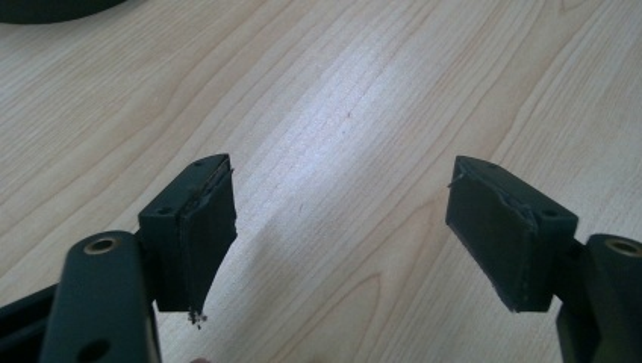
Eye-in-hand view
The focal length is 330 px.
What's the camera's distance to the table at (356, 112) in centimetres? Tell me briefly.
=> Estimated at 15.8 centimeters.
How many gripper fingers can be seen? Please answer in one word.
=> Two
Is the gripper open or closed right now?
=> The gripper is open.
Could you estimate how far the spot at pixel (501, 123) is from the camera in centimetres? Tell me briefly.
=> 15.8 centimeters or so.
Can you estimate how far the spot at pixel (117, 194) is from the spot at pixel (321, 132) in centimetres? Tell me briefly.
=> Roughly 9.4 centimeters in a straight line.
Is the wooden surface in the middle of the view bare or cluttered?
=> The wooden surface in the middle is bare.
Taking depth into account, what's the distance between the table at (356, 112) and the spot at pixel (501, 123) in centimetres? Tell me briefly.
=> Close to 7.1 centimeters.
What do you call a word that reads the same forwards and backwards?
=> A word that reads the same both ways is called a palindrome.
